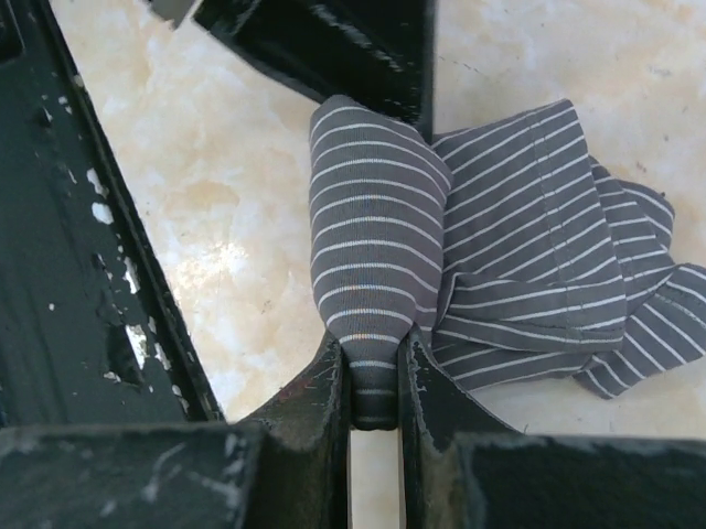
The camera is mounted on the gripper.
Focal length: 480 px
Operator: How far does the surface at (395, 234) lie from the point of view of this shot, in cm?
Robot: 13.1 cm.
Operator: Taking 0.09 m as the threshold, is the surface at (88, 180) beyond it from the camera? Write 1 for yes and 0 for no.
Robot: 1
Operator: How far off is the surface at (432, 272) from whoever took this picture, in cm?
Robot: About 13.5 cm from the camera.
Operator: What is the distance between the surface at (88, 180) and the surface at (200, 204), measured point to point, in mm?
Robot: About 51 mm apart.
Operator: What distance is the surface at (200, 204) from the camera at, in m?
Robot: Depth: 0.207 m.
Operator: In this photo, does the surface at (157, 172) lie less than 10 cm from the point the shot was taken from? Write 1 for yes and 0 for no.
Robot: 0
